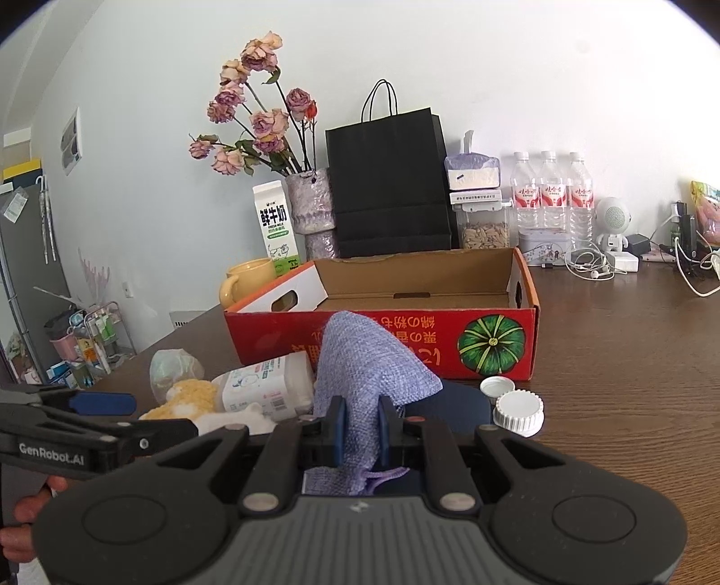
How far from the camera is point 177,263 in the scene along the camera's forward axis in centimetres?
117.8

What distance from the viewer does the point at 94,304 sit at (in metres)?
1.679

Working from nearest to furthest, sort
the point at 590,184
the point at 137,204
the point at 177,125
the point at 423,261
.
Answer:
the point at 423,261 < the point at 590,184 < the point at 177,125 < the point at 137,204

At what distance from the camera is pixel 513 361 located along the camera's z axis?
26.6 centimetres

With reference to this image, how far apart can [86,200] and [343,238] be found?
1728mm

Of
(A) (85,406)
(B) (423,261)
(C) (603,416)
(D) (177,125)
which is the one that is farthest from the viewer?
(D) (177,125)

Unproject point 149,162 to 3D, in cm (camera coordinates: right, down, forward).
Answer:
(-84.7, -65.1, 102.9)

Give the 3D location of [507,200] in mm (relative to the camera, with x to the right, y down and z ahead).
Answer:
(281, -239, 569)

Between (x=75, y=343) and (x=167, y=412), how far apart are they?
2032mm

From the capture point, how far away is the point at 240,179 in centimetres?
90.4

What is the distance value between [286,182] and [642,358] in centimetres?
76.6

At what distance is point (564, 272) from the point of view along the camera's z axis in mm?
513

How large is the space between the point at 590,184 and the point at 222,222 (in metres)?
1.045

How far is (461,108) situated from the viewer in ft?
1.991

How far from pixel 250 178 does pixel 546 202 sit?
0.798 meters

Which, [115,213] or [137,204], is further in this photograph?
[115,213]

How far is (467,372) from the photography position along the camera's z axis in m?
0.286

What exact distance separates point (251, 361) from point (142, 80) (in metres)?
1.397

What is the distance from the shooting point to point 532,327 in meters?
0.248

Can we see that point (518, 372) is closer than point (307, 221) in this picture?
Yes

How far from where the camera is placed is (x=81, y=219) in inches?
56.35

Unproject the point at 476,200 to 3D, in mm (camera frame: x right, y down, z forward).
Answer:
(211, -227, 557)
